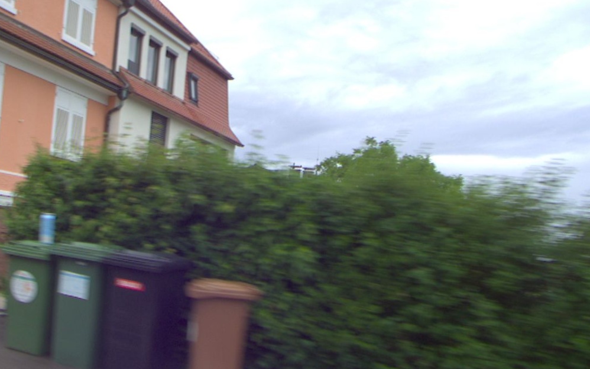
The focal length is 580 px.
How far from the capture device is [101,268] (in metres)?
4.75

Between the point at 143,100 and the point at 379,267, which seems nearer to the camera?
the point at 379,267

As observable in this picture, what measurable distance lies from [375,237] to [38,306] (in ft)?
9.77

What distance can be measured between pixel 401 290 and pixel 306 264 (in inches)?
29.8

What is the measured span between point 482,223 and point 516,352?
0.96m

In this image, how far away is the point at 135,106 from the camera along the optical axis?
1915 centimetres

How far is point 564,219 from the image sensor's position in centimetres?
480

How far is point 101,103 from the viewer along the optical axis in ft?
59.8

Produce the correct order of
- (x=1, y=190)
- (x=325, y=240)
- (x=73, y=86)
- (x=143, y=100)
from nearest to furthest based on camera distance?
(x=325, y=240) → (x=1, y=190) → (x=73, y=86) → (x=143, y=100)

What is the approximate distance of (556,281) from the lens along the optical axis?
468cm

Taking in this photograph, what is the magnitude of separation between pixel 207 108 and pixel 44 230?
20362mm

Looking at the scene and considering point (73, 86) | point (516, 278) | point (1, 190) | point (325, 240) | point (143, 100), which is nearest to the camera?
point (516, 278)

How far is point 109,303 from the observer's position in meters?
4.86

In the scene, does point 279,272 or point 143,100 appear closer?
point 279,272

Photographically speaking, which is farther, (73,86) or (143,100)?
(143,100)

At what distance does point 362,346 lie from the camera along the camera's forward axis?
4750mm

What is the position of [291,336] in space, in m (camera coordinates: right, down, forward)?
(-0.04, 1.22, 4.86)

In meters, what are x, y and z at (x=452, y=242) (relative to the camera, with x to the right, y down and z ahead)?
(1.18, 0.44, 4.72)

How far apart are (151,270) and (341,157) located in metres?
25.5

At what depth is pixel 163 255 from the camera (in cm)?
537

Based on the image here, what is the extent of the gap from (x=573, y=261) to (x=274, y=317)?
2296 millimetres

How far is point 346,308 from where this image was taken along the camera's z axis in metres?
4.83

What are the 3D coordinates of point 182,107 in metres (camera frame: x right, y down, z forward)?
(-4.35, -2.85, 22.38)
